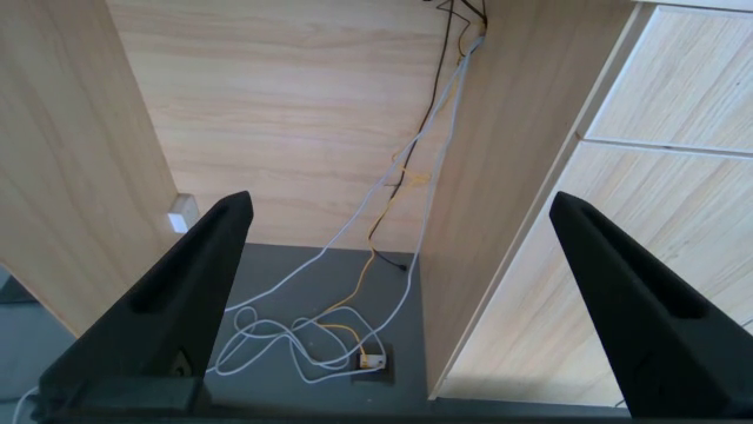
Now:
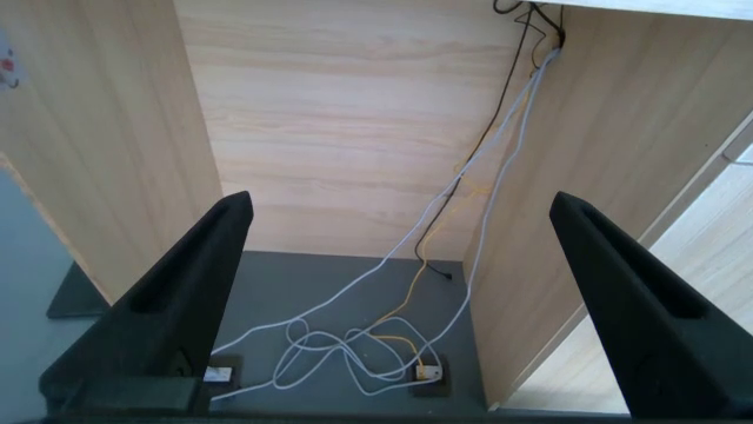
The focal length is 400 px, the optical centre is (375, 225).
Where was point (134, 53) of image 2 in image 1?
[47, 35]
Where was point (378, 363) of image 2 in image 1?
[322, 351]
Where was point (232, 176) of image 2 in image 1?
[180, 165]
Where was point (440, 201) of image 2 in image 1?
[388, 192]
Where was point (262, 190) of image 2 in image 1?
[212, 179]
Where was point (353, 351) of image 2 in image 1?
[298, 339]
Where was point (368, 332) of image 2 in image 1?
[316, 321]
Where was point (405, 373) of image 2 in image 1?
[348, 362]
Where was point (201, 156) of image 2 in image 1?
[143, 142]
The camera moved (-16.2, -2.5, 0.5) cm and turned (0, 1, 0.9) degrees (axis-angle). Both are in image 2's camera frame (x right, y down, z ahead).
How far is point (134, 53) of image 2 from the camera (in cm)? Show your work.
In image 1: (47, 35)
Lens distortion: small
With the camera's turn undone = (47, 35) rotated by (0, -1, -0.9) degrees = (32, 38)
Disparity in x = 32 - 134 = -102 px
Pixels from centre = 32 - 375 = -343 px
Depth = (focal length · move right - pixels from centre · move ahead) / disparity = (400 · (-16.2) - (-343) · 0.5) / (-102) = (-6480 - (-171.5)) / (-102) = -6308.5 / (-102) = 61.8 cm
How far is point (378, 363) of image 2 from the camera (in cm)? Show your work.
In image 1: (322, 351)
Lens distortion: small
With the camera's turn undone = (322, 351) rotated by (0, -1, -0.9) degrees = (317, 352)
Disparity in x = 317 - 378 = -61 px
Pixels from centre = 317 - 375 = -58 px
Depth = (focal length · move right - pixels from centre · move ahead) / disparity = (400 · (-16.2) - (-58) · 0.5) / (-61) = (-6480 - (-29)) / (-61) = -6451 / (-61) = 105.8 cm
